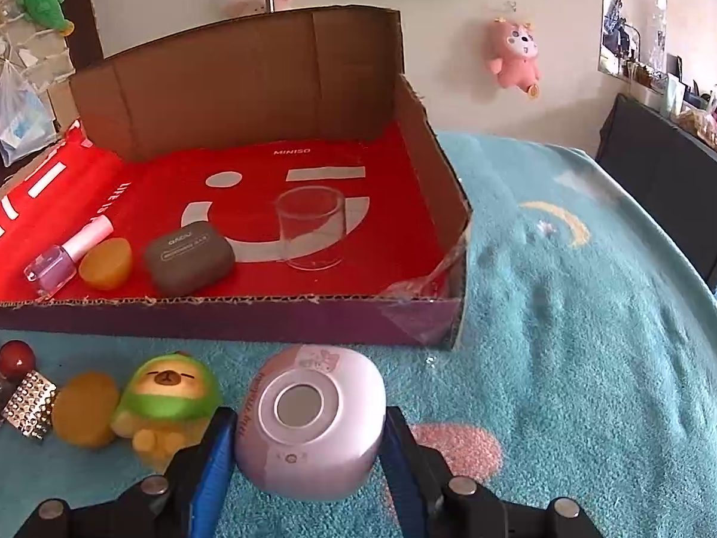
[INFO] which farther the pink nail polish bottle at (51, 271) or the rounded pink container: the pink nail polish bottle
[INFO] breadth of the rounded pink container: 4.2 centimeters
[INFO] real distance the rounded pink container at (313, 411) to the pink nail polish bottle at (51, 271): 21.5 centimeters
